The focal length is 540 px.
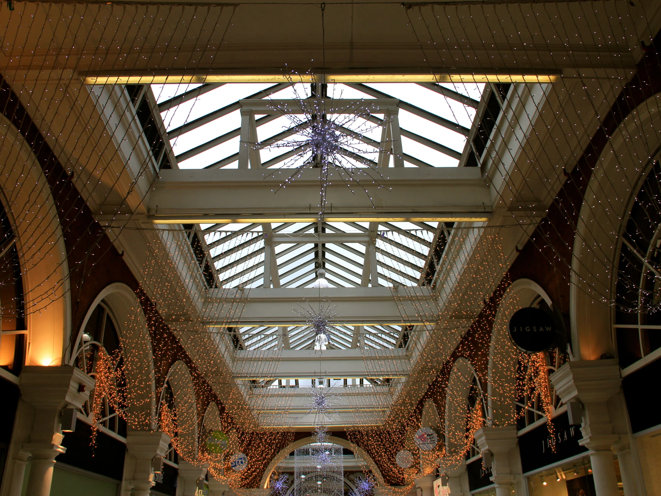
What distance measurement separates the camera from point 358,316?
10.1 metres

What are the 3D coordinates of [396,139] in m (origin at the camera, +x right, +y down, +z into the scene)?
(0.87, -1.42, 7.13)

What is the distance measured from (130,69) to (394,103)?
3.81m

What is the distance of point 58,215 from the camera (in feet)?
19.7

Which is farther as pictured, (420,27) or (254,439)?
(254,439)

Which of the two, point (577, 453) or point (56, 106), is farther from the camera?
point (577, 453)

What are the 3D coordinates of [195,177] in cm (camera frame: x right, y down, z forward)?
(-177, -93, 709)

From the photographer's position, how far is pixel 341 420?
19.5m

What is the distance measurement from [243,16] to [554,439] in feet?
23.9

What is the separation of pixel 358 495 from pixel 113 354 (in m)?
18.8

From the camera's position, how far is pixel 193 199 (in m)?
7.02

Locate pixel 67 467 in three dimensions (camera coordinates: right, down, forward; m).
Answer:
(-3.64, 3.04, 7.46)

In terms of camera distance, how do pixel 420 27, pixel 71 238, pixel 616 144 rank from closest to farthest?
1. pixel 420 27
2. pixel 616 144
3. pixel 71 238

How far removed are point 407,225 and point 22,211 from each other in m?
5.90

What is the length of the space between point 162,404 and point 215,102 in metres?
6.22

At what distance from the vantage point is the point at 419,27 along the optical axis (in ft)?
14.7

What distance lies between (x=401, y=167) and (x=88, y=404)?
5.84 meters

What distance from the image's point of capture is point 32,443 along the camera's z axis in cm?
590

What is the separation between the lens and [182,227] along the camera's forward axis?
26.3ft

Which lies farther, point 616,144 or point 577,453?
point 577,453

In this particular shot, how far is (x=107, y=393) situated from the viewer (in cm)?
896

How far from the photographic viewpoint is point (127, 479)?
9.68 m

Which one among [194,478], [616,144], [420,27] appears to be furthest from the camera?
[194,478]
